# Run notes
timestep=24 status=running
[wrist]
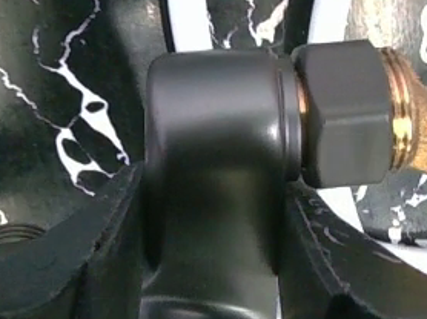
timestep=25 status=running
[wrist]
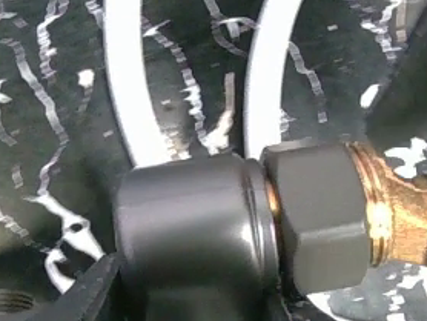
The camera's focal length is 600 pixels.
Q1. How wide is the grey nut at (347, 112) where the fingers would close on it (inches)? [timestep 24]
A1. approximately 0.6 inches

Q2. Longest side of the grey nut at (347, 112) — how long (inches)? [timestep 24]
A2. approximately 1.0 inches

